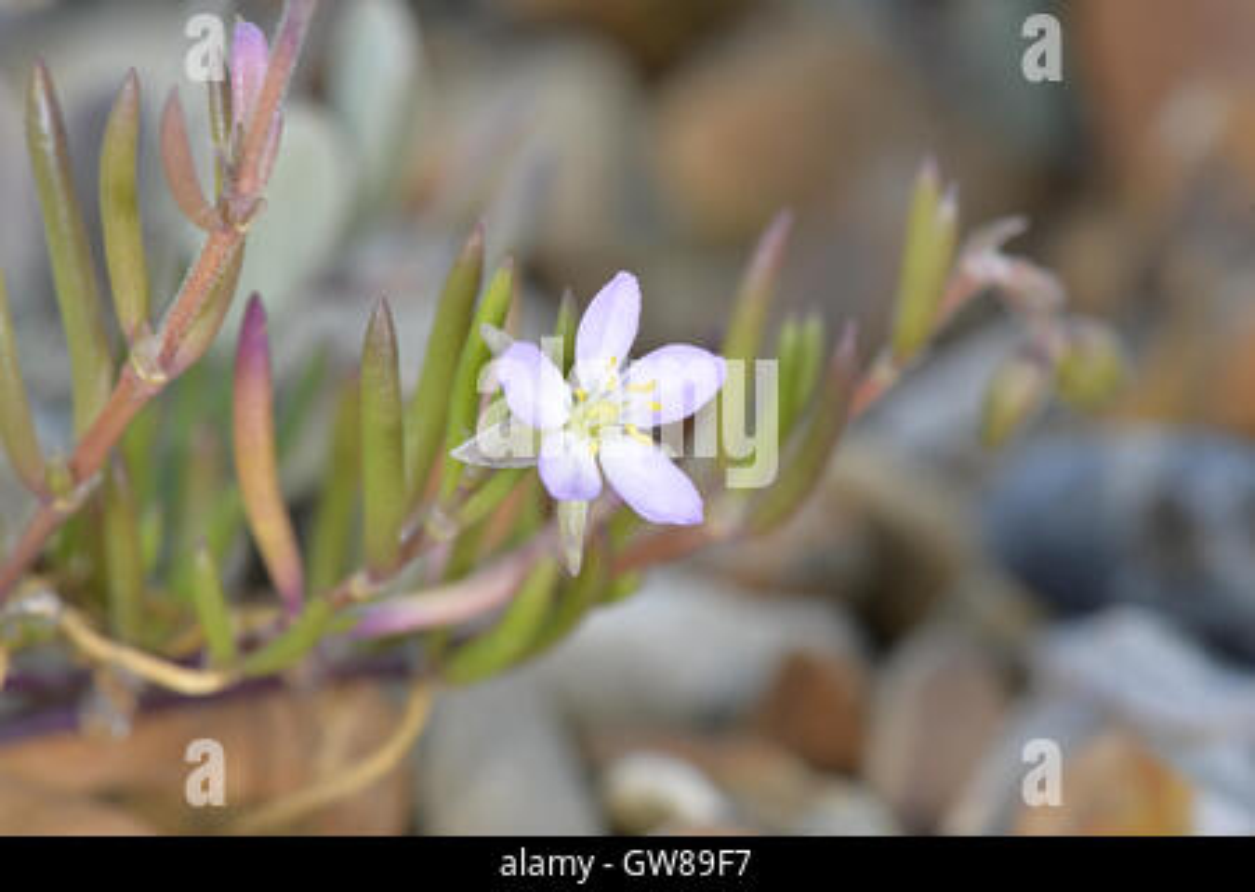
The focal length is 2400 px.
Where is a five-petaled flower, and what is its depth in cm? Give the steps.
Position in the image: (606, 411)
Edges: (503, 349), (701, 497)
Size in the image = √((701 − 503)² + (497 − 349)²) = 247 px
True size ≈ 1.1 cm
Distance = focal length × true size / size in the image = 2400 × 1.1 / 247 = 10.7 cm
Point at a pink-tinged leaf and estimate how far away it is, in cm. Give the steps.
Position in the image: (263, 461)
Edges: (249, 299), (288, 614)
Size in the image = √((288 − 249)² + (614 − 299)²) = 317 px
True size ≈ 1.6 cm
Distance = focal length × true size / size in the image = 2400 × 1.6 / 317 = 12.1 cm
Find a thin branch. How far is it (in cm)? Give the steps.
Position in the image: (347, 776)
Edges: (230, 832), (433, 695)
Size in the image = √((433 − 230)² + (832 − 695)²) = 245 px
True size ≈ 1.4 cm
Distance = focal length × true size / size in the image = 2400 × 1.4 / 245 = 13.7 cm
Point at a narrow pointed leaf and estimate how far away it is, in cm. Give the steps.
Position in the image: (68, 252)
Edges: (37, 65), (93, 419)
Size in the image = √((93 − 37)² + (419 − 65)²) = 358 px
True size ≈ 1.7 cm
Distance = focal length × true size / size in the image = 2400 × 1.7 / 358 = 11.4 cm
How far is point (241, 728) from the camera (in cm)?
13.9
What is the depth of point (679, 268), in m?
0.232
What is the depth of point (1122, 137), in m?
0.223
